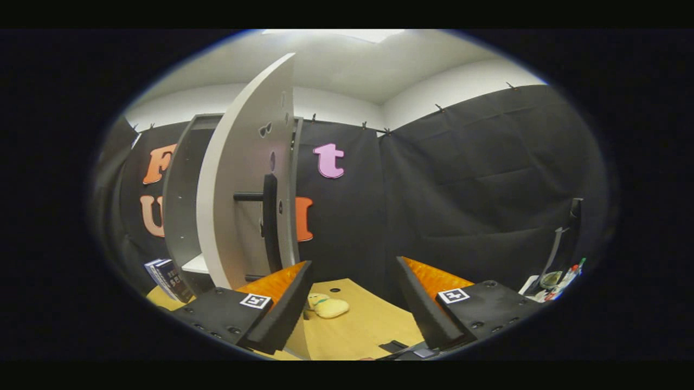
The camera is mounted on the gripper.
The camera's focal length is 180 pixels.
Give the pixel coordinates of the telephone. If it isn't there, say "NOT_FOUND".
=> NOT_FOUND
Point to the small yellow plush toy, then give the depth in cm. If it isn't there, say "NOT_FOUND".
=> (328, 307), 59.4 centimetres
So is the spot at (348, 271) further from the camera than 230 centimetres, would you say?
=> no
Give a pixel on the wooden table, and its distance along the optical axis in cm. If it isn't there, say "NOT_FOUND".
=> (373, 325), 49.6 centimetres
